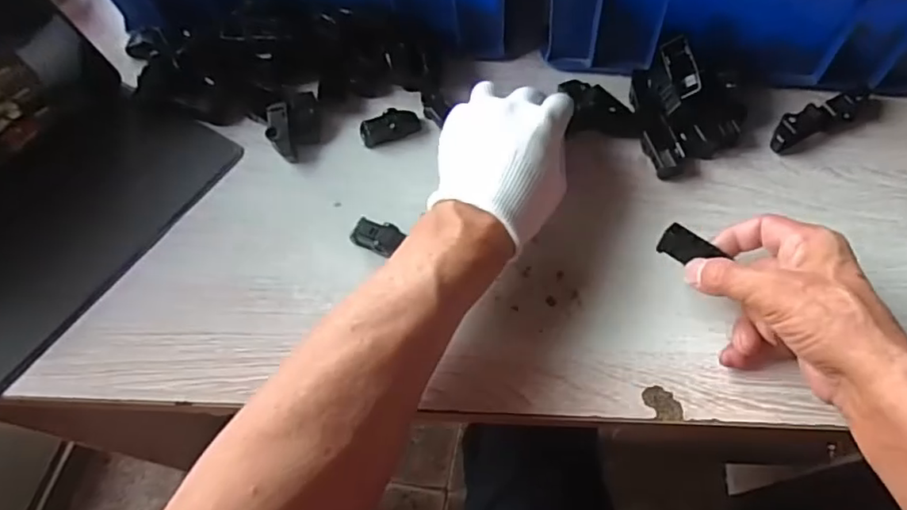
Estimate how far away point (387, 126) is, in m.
0.458
